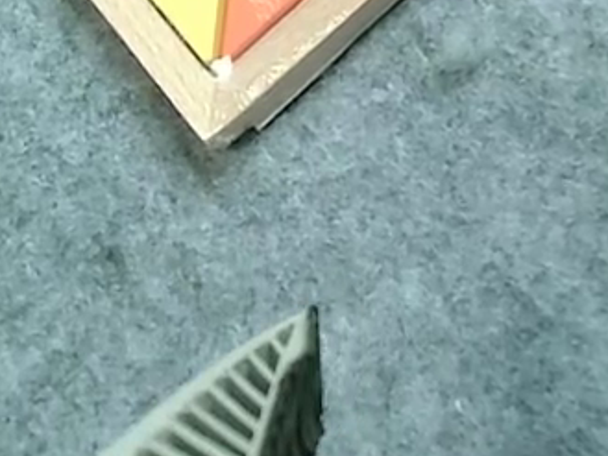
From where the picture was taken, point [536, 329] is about 16 centimetres away.
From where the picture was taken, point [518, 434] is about 16 centimetres away.
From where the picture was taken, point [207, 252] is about 18 centimetres away.
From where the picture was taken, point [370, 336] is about 17 centimetres away.
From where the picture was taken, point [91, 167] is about 19 centimetres away.
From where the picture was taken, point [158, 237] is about 18 centimetres away.
